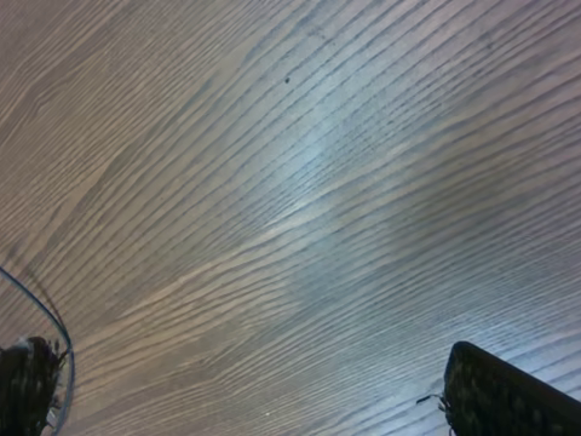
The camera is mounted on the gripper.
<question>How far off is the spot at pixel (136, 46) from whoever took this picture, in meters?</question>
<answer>Approximately 0.308 m.</answer>
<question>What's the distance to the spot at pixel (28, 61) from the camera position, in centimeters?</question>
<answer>Approximately 33.4 cm.</answer>
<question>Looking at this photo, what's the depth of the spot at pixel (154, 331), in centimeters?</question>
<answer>Approximately 35.5 cm.</answer>
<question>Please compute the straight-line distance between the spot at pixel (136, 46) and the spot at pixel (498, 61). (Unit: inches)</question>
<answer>Approximately 10.4 in.</answer>
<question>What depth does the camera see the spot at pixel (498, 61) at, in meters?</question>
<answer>Approximately 0.254 m.</answer>
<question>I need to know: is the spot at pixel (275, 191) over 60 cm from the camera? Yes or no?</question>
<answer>No.</answer>
